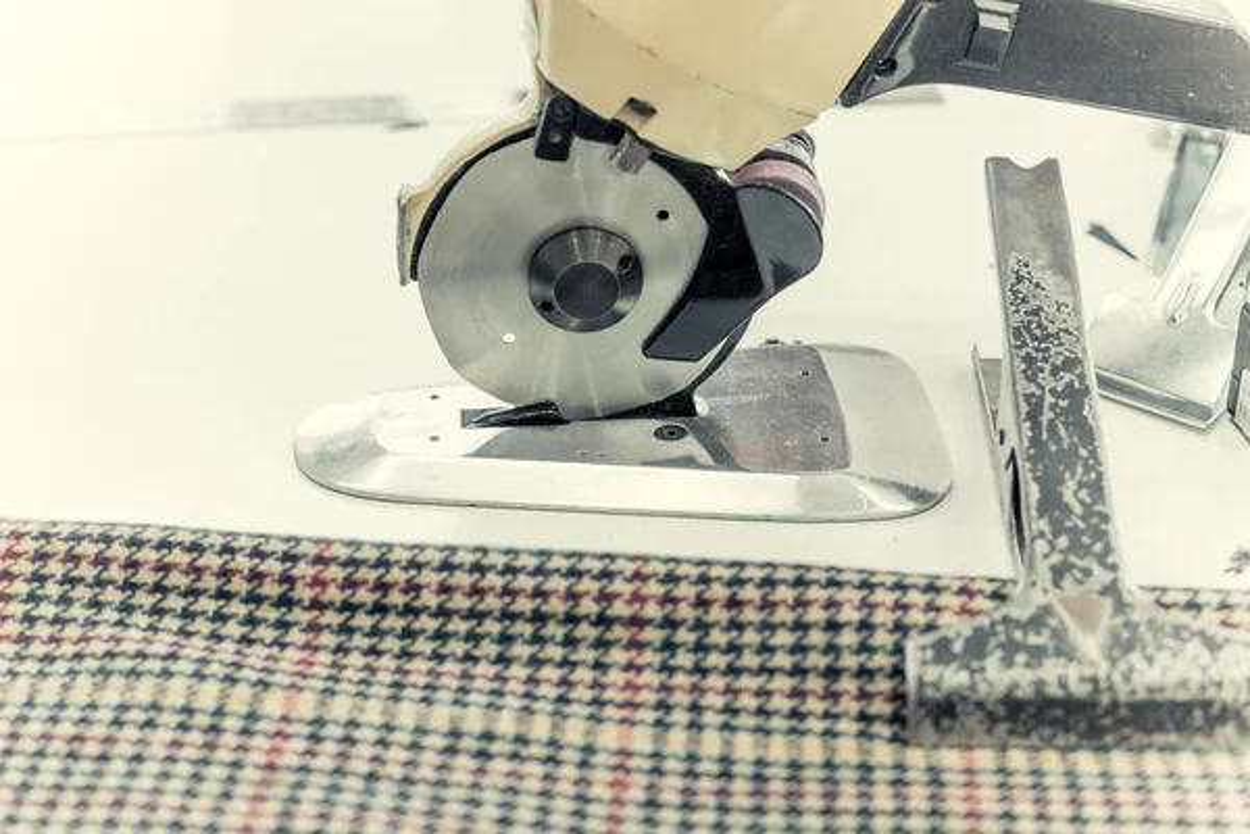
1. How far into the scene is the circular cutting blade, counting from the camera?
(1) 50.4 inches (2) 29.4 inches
2
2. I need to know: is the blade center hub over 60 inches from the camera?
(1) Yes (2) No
2
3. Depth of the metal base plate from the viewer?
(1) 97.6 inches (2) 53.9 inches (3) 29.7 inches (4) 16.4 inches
3
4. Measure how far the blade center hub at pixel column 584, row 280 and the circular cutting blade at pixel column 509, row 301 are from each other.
1.0 inches
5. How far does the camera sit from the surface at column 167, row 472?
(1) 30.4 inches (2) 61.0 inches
1
